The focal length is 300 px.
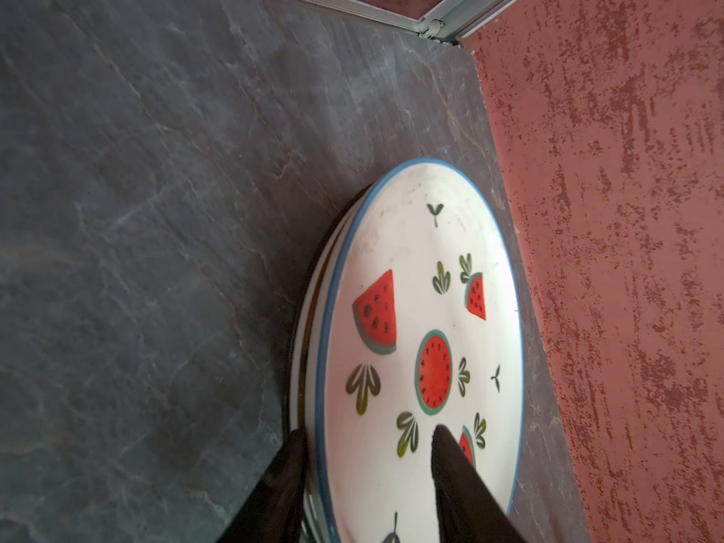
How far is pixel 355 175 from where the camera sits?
0.610 feet

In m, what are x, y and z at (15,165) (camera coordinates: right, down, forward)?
(-0.101, -0.029, 0.091)

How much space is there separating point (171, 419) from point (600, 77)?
416 millimetres

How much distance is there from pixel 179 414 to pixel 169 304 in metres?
0.037

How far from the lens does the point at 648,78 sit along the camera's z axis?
269mm

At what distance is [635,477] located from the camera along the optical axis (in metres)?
0.391

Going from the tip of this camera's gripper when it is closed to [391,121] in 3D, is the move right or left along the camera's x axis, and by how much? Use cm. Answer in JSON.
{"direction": "right", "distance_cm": 2.0}

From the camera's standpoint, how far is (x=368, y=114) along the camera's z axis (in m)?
0.200

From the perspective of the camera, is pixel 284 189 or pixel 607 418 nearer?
pixel 284 189

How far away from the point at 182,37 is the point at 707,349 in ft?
1.603

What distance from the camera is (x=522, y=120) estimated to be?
1.131 feet

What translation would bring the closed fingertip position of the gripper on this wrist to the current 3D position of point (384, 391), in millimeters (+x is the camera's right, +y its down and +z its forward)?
(10, 4, 55)

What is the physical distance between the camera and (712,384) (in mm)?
308

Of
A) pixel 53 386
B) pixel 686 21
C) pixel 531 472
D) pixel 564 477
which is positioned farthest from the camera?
pixel 564 477

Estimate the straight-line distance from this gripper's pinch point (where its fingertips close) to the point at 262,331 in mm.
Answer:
67

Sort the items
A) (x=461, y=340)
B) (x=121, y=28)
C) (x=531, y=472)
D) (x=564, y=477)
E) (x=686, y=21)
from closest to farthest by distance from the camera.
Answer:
(x=121, y=28)
(x=461, y=340)
(x=686, y=21)
(x=531, y=472)
(x=564, y=477)

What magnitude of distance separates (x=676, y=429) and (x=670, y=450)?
30 mm

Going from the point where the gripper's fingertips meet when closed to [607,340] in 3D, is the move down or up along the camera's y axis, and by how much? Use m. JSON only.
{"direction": "down", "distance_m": 0.027}

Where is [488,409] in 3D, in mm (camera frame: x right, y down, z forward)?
(88, 90, 211)

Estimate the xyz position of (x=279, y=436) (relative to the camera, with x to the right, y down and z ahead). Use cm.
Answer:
(-3.6, 6.8, 13.7)

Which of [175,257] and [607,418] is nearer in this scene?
[175,257]

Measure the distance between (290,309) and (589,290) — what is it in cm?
37.0

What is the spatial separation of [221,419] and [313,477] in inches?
1.96

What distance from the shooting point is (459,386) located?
7.67 inches

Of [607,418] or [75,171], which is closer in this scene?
[75,171]

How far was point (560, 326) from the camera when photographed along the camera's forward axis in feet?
1.291

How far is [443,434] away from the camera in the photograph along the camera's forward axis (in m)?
0.088
